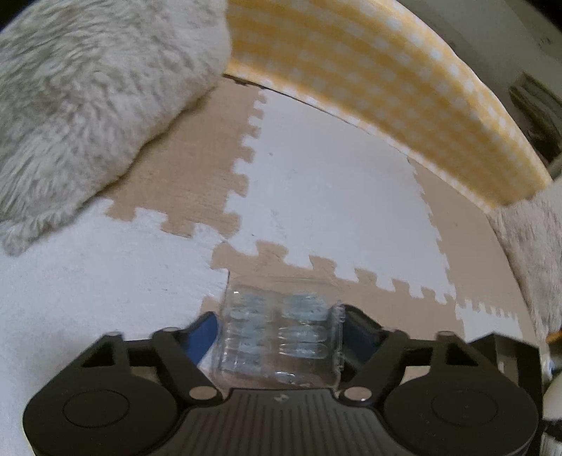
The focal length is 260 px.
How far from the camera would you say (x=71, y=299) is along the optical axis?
0.129m

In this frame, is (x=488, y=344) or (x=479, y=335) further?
(x=479, y=335)

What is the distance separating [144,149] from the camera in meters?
0.210

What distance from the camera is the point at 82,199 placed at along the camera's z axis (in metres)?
0.147

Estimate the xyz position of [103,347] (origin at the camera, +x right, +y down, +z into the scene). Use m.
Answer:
(-0.065, 0.034, 0.076)

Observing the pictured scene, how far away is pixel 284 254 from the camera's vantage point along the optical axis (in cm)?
21.5

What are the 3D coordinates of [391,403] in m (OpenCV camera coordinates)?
(0.028, 0.037, 0.054)

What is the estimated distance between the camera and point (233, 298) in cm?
15.9

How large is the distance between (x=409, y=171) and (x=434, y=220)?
0.357 feet

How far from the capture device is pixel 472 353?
70 millimetres

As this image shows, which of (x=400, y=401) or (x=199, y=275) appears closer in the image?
(x=400, y=401)

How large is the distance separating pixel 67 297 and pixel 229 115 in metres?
0.264

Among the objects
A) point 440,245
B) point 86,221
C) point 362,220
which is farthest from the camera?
point 440,245

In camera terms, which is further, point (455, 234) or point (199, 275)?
point (455, 234)

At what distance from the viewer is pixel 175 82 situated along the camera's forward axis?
0.168m

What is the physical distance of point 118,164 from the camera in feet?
0.525

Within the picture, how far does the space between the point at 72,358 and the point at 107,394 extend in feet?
0.344

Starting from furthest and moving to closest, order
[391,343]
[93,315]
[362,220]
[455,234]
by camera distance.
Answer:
[455,234] → [362,220] → [93,315] → [391,343]

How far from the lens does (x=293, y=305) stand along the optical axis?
154 mm

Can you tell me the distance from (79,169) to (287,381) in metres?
0.188

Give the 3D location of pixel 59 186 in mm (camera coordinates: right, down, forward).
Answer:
(-145, -46, 122)

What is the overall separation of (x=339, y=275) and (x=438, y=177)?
41.5 centimetres

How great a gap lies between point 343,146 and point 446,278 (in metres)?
0.235
